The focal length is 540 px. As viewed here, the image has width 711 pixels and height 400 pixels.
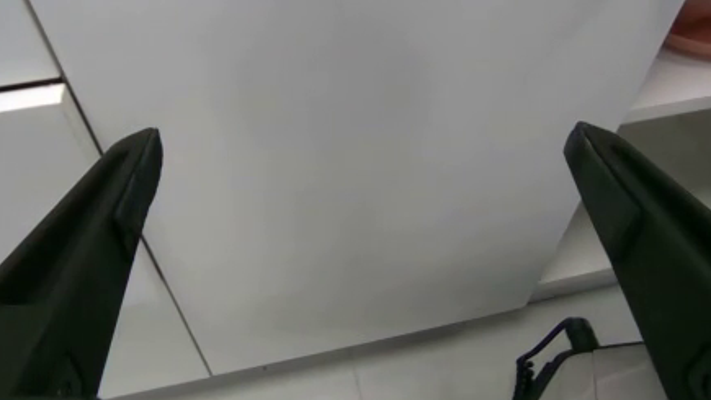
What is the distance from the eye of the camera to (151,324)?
47.2cm

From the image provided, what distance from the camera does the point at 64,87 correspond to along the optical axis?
272 mm

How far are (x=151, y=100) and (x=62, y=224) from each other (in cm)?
21.9

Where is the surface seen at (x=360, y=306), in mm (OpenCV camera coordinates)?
(5, 108, 546)

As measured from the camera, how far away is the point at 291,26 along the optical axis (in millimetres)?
279

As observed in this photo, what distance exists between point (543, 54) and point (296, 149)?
0.17 meters

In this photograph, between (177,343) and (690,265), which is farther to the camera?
(177,343)

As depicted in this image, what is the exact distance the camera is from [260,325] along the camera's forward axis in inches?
20.70

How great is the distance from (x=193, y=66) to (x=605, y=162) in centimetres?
22.7

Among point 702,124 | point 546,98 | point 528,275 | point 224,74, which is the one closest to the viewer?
point 224,74

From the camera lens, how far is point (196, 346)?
0.53m

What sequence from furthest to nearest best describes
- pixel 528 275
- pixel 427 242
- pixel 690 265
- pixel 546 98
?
pixel 528 275
pixel 427 242
pixel 546 98
pixel 690 265

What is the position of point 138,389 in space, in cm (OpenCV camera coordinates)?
(-23.6, 20.6, 57.5)

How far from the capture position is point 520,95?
0.37m

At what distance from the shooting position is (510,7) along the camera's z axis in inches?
12.04

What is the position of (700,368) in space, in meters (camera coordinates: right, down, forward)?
(0.055, 0.027, 0.088)

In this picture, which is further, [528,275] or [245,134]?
[528,275]

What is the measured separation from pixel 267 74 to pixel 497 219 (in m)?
0.27

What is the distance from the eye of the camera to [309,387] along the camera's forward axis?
0.70 meters

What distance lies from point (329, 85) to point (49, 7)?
0.495 feet

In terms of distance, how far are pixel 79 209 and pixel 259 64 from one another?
0.21m

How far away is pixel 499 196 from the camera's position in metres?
0.46

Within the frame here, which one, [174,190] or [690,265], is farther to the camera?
[174,190]
